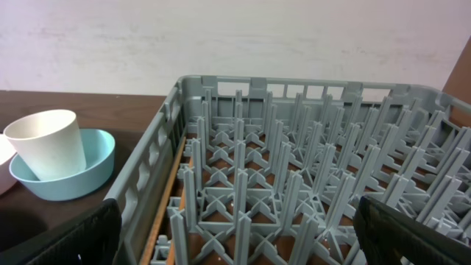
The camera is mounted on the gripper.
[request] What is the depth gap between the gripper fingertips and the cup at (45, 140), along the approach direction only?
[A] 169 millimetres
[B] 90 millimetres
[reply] A
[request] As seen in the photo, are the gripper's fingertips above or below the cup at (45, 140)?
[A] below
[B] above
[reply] A
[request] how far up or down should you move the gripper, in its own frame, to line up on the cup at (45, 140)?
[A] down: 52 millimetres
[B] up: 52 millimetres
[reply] A
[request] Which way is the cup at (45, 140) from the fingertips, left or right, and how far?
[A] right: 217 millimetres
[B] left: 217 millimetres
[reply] B
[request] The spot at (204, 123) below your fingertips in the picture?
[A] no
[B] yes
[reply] A
